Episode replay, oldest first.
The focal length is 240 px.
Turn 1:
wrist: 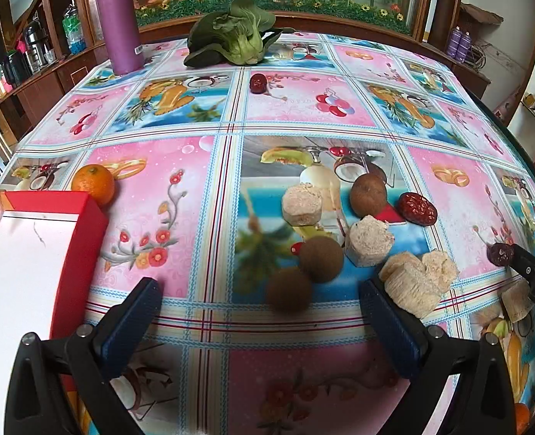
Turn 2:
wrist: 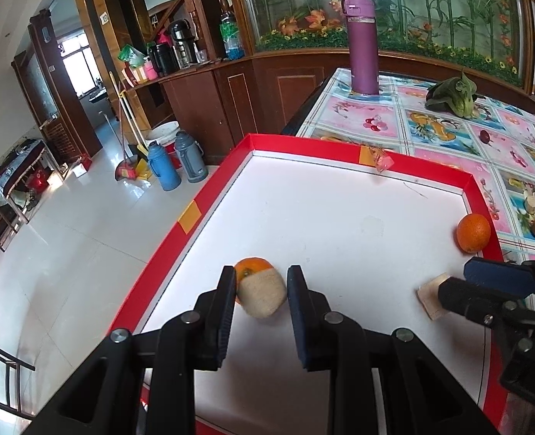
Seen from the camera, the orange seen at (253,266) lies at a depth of 14.0cm.
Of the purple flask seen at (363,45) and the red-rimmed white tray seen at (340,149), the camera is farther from the purple flask.
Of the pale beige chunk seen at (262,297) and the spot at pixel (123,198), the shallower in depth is the pale beige chunk seen at (262,297).
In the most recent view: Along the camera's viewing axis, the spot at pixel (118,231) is 138.4cm out.
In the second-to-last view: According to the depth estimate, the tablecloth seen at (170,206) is 13.9cm from the camera.
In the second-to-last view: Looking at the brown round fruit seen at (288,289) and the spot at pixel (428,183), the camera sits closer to the brown round fruit seen at (288,289).
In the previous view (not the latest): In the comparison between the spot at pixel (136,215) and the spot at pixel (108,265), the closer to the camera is the spot at pixel (108,265).
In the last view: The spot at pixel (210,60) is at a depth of 121.0cm.
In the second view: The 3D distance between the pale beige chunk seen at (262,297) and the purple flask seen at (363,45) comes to 48.4cm.
